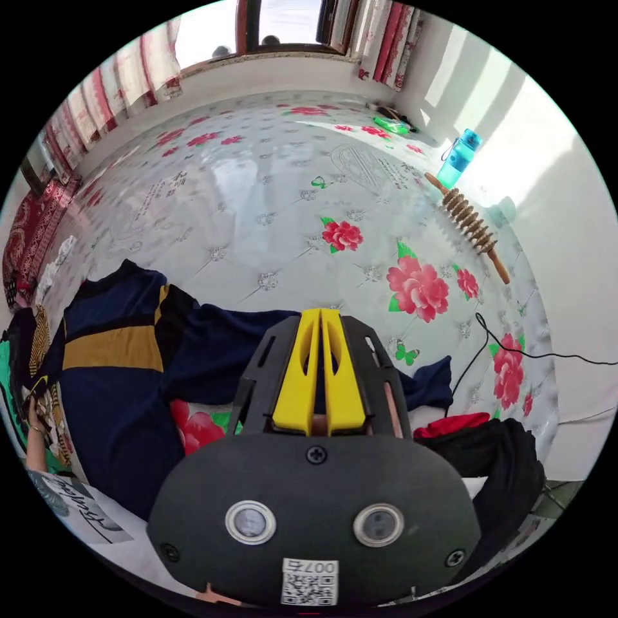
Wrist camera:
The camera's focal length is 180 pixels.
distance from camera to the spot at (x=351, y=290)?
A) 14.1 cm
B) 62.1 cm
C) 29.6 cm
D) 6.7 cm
C
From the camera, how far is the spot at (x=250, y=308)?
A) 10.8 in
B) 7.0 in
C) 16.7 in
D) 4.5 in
A
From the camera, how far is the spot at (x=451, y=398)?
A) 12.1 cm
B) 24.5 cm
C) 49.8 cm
B
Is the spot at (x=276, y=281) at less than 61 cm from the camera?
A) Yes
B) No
A
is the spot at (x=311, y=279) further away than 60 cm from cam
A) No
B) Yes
A
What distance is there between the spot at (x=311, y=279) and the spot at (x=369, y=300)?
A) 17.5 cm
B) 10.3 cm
B
